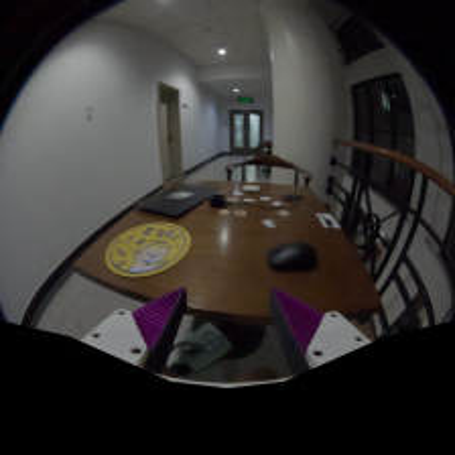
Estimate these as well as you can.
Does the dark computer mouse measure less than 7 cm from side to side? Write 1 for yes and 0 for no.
1

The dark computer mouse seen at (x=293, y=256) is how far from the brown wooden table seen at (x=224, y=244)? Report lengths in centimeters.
16.0 cm

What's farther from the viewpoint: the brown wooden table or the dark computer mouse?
the brown wooden table

